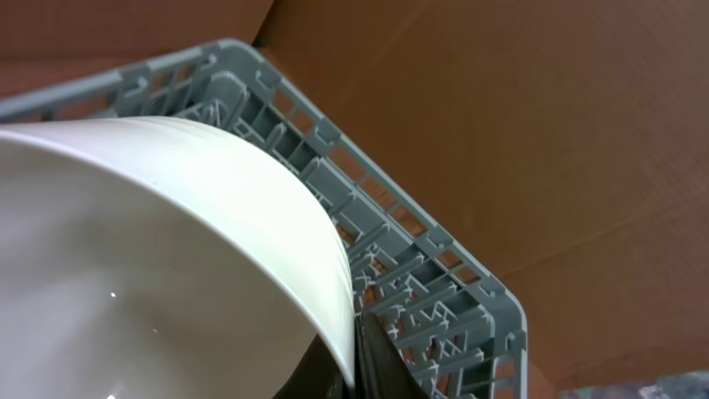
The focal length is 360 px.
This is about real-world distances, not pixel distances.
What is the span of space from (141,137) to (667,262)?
0.57 metres

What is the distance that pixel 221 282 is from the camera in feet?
0.42

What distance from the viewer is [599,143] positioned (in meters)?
0.43

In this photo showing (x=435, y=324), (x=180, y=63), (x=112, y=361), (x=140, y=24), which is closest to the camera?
(x=112, y=361)

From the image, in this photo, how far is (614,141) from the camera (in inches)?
16.62

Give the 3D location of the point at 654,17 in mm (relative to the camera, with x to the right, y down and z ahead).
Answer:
(312, -187, 368)

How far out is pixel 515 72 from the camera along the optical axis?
45.1 centimetres

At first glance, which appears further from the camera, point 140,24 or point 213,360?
point 140,24

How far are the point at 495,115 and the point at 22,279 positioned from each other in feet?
1.62

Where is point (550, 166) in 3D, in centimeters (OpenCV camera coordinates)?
(26.0, -4.1, 46.8)

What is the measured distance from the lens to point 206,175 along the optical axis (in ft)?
0.24

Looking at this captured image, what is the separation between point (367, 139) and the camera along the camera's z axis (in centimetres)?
59.9

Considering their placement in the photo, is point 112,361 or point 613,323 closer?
point 112,361

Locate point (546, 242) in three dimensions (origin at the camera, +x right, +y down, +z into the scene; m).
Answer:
(0.276, 0.062, 0.505)

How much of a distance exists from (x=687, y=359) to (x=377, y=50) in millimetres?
590

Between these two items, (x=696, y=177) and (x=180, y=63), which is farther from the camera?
(x=696, y=177)

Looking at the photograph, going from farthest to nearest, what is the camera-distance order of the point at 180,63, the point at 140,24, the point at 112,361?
1. the point at 140,24
2. the point at 180,63
3. the point at 112,361

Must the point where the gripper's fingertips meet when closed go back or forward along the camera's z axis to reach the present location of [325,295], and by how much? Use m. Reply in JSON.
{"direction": "back", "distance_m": 0.020}

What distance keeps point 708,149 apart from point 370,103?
0.41 meters

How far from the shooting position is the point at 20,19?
0.32 m

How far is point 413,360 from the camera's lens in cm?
41.6

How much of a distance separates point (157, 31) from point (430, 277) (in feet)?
1.51

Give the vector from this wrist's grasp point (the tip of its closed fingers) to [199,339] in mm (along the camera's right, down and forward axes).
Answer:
(-56, 17, 37)

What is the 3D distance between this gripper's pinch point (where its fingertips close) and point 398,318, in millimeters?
350

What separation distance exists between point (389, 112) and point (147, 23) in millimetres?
338

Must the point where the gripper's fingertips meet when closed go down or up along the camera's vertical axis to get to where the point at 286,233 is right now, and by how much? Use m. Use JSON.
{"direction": "up", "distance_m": 0.027}

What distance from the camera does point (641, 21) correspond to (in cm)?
37.3
